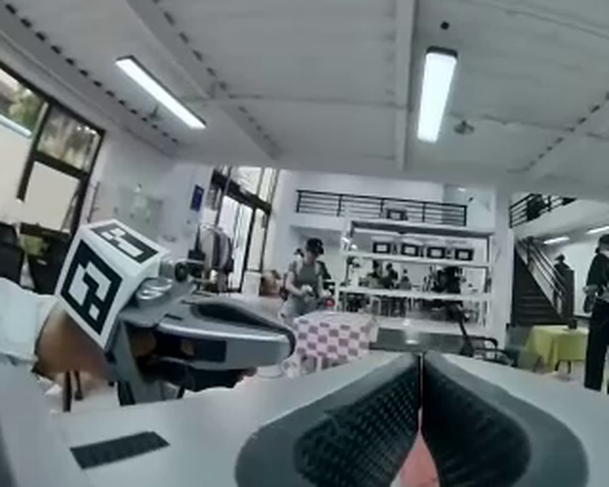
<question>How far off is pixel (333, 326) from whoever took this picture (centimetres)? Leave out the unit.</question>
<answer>259.7</answer>
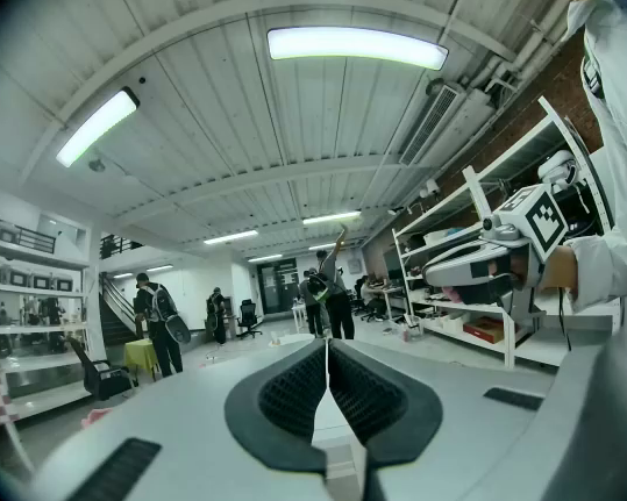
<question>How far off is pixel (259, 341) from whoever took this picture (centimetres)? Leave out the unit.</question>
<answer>442.2</answer>
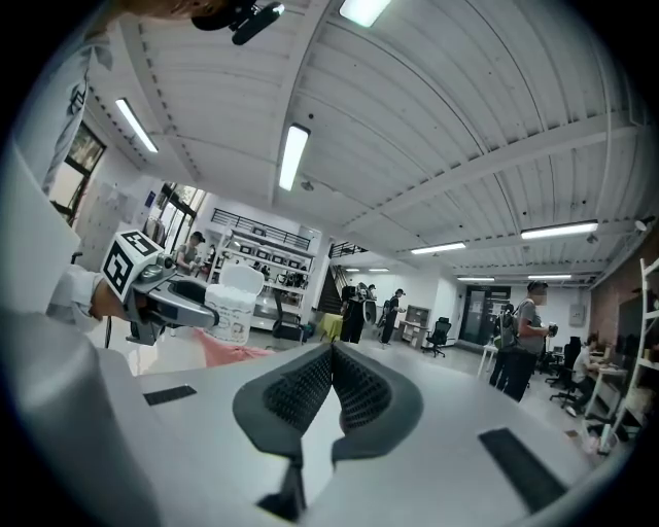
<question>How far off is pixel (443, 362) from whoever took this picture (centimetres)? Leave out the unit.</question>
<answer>321.0</answer>
